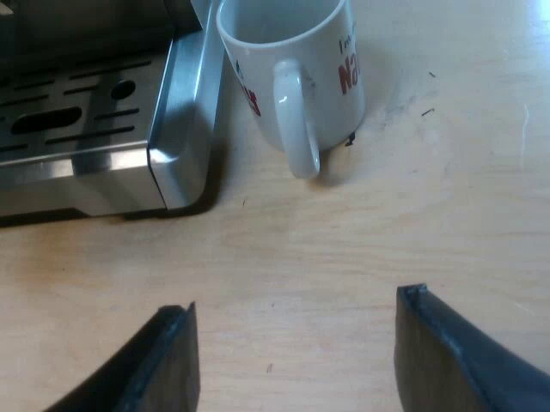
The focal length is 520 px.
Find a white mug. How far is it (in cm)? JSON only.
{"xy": [290, 49], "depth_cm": 29.9}
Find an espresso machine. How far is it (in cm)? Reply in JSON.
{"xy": [109, 81], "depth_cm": 38.1}
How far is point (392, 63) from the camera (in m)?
0.406
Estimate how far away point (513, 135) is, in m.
0.341
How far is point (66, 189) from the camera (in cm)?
35.2
